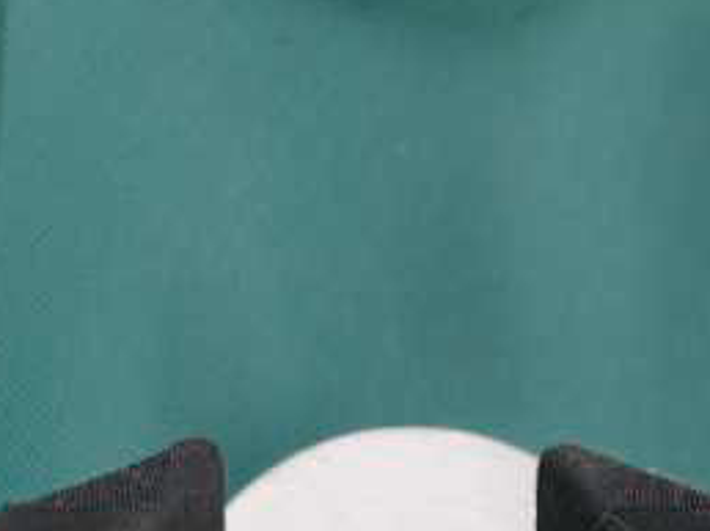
Question: At what distance from the camera does the spot at pixel (571, 433) appear?
Answer: about 28.3 cm

Question: How far is the spot at pixel (94, 400) to the spot at pixel (571, 433)?
Answer: about 7.7 cm

Question: Is the spot at pixel (130, 518) less than 9 cm from the camera? Write 1 for yes and 0 for no.
Answer: 0

Question: Work out how far the spot at pixel (97, 75) is from the spot at pixel (56, 284).
Answer: about 3.7 cm

Question: i need the depth for the spot at pixel (97, 75)
Answer: about 29.6 cm

Question: What's the z-distance of the spot at pixel (549, 6) from the camera?
Answer: about 30.8 cm

Question: Give the depth of the spot at pixel (56, 284) relative to the camera.
Answer: about 28.3 cm

Question: What is the depth value of the spot at pixel (94, 400)?
Answer: about 27.8 cm

